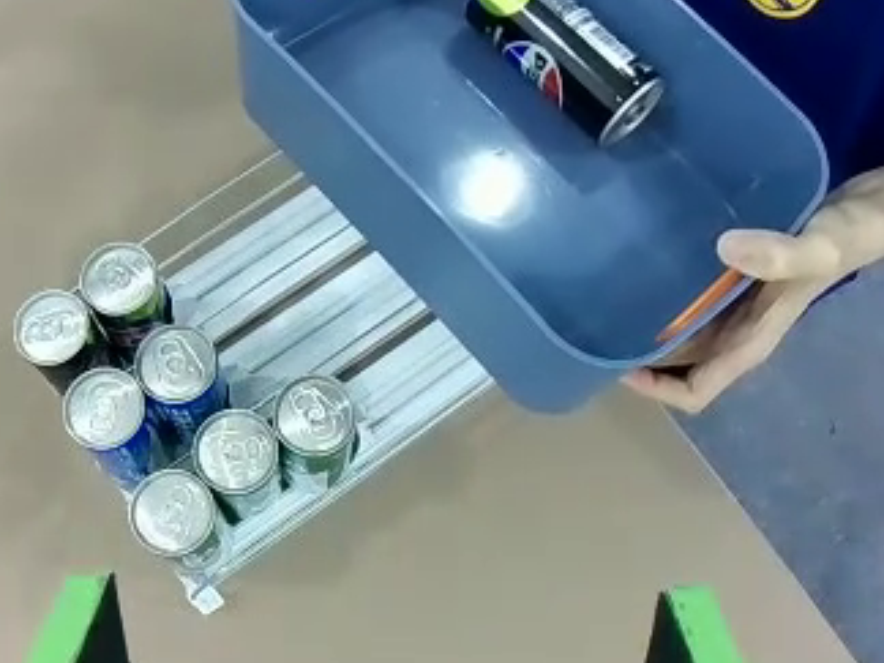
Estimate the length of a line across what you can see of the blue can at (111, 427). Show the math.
Actual size ≈ 4.6 cm
Edges: (91, 449), (143, 396)
Apparent size = √((143 - 91)² + (449 - 396)²) = 74 px
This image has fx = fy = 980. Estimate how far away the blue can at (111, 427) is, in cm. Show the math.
Depth = focal length × actual size / apparent size = 980 × 4.6 / 74 = 60.9 cm
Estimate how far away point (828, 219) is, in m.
0.470
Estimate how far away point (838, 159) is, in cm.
58.7
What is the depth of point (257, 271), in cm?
76.8
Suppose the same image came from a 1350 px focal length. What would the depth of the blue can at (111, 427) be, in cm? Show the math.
Depth = focal length × actual size / apparent size = 1350 × 4.6 / 74 = 83.9 cm
